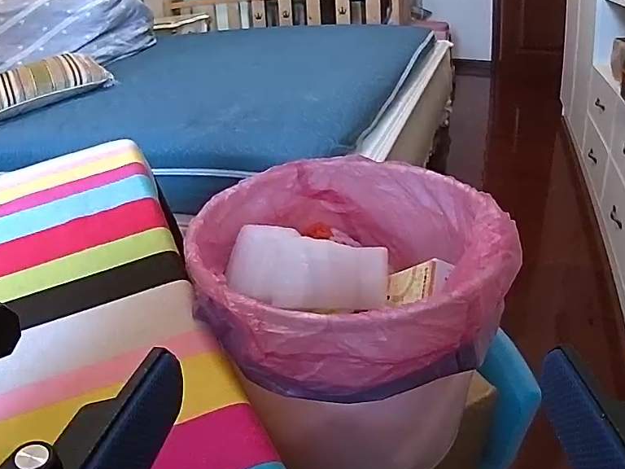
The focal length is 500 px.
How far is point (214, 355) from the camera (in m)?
0.28
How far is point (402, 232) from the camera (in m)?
0.47
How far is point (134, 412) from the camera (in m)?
0.09
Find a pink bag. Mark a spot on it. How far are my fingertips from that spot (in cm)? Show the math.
Where the fingertips would meet: pixel (368, 360), depth ≈ 12.9 cm
Pink bag: pixel (410, 211), depth ≈ 45.7 cm
Forward = object depth − fingertip depth = 45.7 − 12.9 = 32.8 cm
Right of the fingertips ≈ 4.1 cm
Down from the fingertips ≈ -4.6 cm
Straight-line distance = √(forward² + right² + down²) = √(32.8² + 4.1² + (-4.6)²) = 33.4 cm
